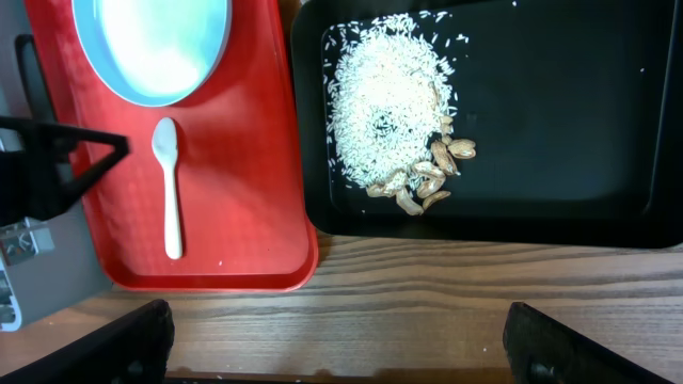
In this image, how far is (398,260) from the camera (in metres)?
0.32

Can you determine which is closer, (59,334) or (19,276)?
(19,276)

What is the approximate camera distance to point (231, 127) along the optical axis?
1.131ft

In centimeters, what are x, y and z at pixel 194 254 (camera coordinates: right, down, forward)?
(-16.4, 7.2, 39.5)

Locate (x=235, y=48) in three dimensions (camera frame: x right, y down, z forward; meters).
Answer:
(-0.097, -0.135, 0.326)

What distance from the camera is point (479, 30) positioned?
0.26 metres

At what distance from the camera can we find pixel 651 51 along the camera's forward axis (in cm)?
23.2

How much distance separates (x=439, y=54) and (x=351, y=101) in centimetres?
8.0

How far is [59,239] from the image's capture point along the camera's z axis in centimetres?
39.8

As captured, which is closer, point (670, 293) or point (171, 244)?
point (670, 293)

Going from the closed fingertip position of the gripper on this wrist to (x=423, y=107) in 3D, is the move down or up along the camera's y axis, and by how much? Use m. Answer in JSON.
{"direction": "up", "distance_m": 0.104}

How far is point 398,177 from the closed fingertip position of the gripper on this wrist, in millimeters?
215

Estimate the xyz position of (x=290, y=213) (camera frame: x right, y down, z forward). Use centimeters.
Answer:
(-4.7, 2.2, 34.5)

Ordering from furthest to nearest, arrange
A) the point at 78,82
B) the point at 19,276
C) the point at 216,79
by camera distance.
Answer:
the point at 78,82 → the point at 19,276 → the point at 216,79

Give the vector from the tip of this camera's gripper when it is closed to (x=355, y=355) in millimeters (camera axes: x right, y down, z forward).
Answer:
(19, 136, 264)

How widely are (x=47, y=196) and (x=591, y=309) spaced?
40.9 cm

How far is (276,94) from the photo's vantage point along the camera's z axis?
323mm

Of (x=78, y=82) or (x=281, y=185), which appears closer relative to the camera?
(x=281, y=185)

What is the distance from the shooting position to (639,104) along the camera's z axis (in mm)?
240

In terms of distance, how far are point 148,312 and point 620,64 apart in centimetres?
31.1

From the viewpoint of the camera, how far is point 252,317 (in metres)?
0.39

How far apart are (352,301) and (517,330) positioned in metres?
0.27

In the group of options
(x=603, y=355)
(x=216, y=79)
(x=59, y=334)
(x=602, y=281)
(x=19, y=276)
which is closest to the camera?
(x=603, y=355)

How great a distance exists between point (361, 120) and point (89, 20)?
0.31 metres

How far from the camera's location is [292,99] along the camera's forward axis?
30.5cm

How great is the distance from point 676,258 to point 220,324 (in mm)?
433

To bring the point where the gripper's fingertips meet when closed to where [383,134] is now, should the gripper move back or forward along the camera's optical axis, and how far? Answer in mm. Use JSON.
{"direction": "forward", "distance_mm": 203}
